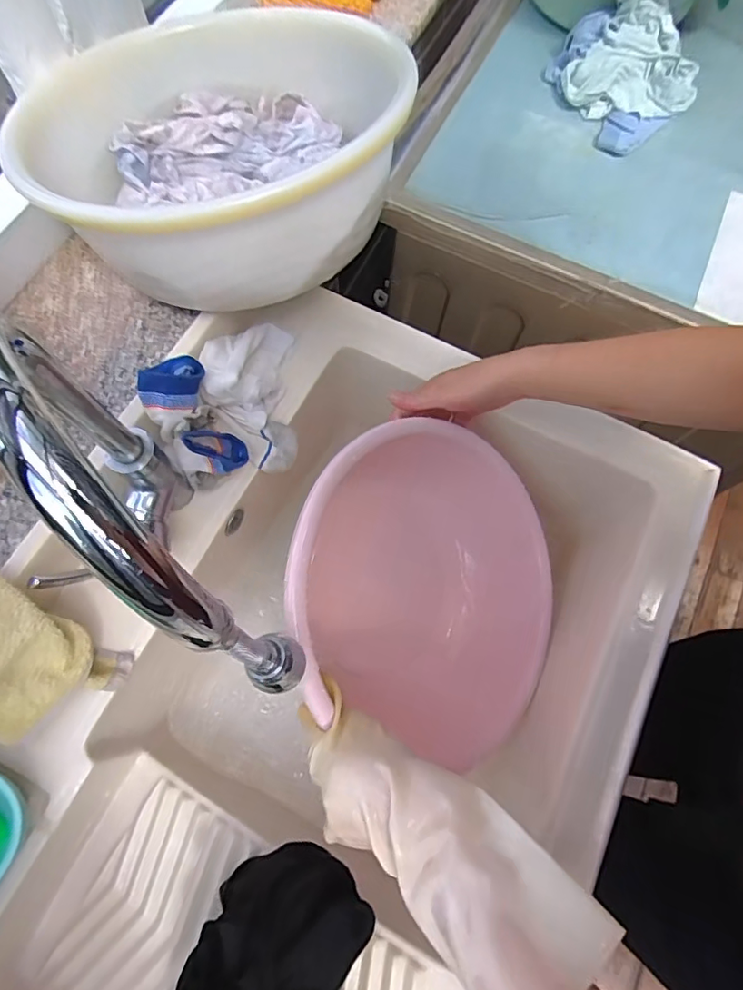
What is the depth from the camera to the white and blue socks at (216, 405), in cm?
52.3
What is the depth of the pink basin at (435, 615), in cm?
52.7
